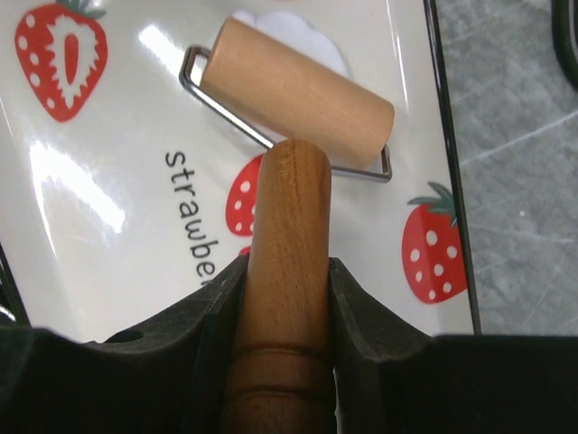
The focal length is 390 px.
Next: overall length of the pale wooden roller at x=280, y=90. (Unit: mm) It comes to about 94 millimeters.
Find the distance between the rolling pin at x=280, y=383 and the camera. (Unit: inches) 3.7 inches, roughly.
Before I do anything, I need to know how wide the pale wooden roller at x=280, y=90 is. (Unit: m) About 0.038 meters across.
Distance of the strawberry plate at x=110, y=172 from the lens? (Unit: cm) The strawberry plate at x=110, y=172 sits about 22.2 centimeters away.
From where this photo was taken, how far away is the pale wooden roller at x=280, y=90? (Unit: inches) The camera is 7.4 inches from the pale wooden roller at x=280, y=90.
